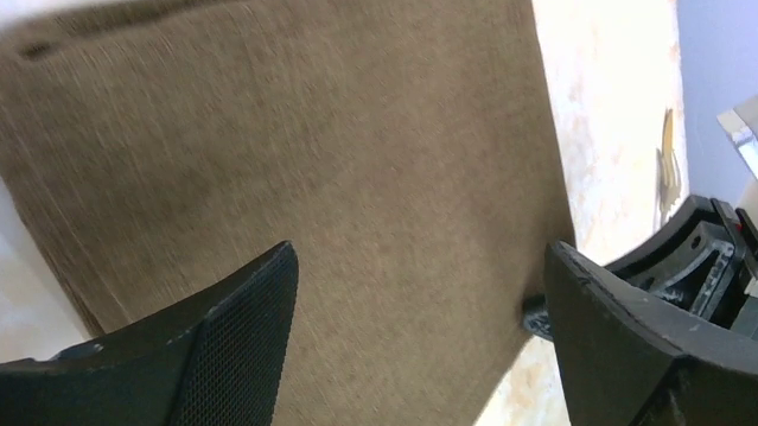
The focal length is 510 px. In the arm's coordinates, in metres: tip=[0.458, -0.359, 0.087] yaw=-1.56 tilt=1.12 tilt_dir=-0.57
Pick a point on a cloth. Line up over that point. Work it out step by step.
Cloth: pixel (306, 106)
Where the gripper would land: (293, 238)
Gap right in the picture ~ 0.005 m
Gap up in the picture ~ 0.049 m
Picture right, in the arm's axes = (cos(yaw), sin(yaw)) = (cos(-1.56), sin(-1.56)) = (0.011, -1.000)
Picture up, in the arm's axes = (-sin(yaw), cos(yaw)) = (1.000, 0.011)
Move = gap right * picture right + gap up * picture up = 0.005 * (0.011, -1.000) + 0.049 * (1.000, 0.011) = (0.049, -0.004) m
Target = tip + move = (0.458, -0.359) + (0.049, -0.004) = (0.507, -0.363) m
Length of the move = sqrt(0.049**2 + (-0.004)**2) = 0.049 m
Lined up before moving (within 0.02 m)? 0.049 >= 0.02, so no
